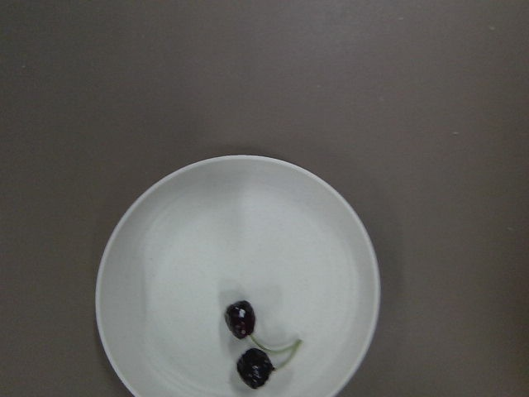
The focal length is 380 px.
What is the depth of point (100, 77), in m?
0.28
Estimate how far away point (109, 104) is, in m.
0.28
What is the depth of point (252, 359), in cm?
27.1
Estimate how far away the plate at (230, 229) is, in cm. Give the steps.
True size ~ 19.3 cm
Edge pixels: (97, 276), (378, 276)
Size in the image = 378 - 97 = 281 px
Distance = focal length * true size / size in the image = 380 * 19.3 / 281 = 26.1 cm
